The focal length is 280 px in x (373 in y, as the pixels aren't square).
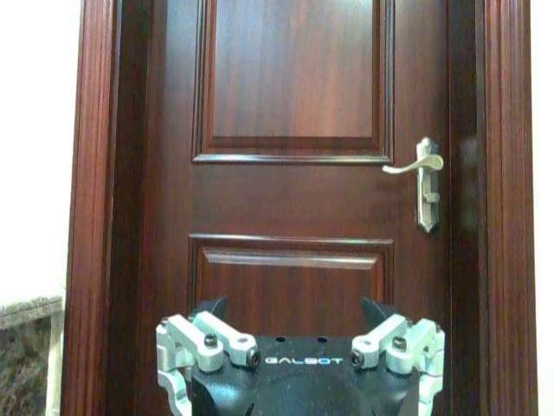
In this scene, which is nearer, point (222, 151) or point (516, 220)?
point (516, 220)

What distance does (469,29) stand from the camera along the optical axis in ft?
1.704

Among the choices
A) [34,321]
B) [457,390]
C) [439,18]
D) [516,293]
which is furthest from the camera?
[439,18]

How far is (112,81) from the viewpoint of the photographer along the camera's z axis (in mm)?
550

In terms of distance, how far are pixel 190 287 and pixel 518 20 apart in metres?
0.722

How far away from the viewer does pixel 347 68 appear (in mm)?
614

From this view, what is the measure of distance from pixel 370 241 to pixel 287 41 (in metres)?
0.377

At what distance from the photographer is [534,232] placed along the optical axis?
47.7 cm

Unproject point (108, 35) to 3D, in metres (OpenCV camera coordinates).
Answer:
(-0.337, -0.259, 0.549)

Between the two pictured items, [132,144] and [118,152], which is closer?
[118,152]

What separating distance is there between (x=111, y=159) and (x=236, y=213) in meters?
0.258

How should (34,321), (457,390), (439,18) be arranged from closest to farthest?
(34,321) → (457,390) → (439,18)

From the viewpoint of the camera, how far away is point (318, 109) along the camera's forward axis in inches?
24.27

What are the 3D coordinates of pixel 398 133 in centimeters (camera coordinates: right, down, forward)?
(25.0, -12.6, 59.7)

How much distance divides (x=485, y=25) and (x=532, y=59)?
9.0 cm

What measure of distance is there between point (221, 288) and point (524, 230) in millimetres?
564

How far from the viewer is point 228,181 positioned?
2.064ft

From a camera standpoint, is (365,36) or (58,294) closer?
(58,294)

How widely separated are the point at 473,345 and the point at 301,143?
0.429m

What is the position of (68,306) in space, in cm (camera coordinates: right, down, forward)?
(-39.5, 13.1, 52.3)

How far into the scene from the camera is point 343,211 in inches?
23.72

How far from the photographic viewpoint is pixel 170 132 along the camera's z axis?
645mm

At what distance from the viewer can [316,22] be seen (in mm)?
626
